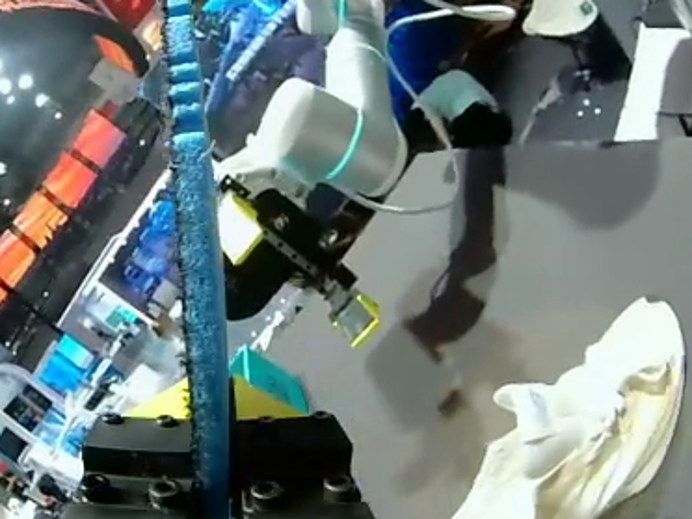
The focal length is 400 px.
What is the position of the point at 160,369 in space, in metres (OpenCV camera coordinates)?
(-2.759, 1.750, 5.424)

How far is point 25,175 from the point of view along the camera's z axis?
4.736 m

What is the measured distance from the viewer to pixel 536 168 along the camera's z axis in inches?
22.67

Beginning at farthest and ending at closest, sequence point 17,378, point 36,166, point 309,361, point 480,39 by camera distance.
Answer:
1. point 36,166
2. point 17,378
3. point 480,39
4. point 309,361

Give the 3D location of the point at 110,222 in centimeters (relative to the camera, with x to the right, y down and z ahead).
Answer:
(-380.7, -59.2, 558.9)

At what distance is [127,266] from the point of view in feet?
19.549

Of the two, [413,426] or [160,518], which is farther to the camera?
[413,426]

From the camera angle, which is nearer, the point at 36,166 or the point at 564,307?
the point at 564,307

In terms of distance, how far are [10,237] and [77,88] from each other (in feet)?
9.131

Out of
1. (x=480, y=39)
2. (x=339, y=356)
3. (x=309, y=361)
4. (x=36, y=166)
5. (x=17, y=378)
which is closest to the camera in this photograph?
(x=339, y=356)

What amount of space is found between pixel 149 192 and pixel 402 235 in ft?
19.957

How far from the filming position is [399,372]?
57.0cm

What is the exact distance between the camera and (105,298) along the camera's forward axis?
5.824 m

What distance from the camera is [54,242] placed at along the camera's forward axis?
515.0cm

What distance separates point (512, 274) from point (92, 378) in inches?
267.90

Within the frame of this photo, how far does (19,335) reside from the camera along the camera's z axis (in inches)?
194.76

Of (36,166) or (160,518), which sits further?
(36,166)

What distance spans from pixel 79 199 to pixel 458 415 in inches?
260.70

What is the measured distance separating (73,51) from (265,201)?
608.7 cm

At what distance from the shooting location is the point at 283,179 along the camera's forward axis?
395 millimetres

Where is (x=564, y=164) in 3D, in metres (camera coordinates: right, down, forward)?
(0.341, -0.130, 0.519)

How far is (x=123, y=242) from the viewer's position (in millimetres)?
5824

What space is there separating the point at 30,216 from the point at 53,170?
88.4 cm
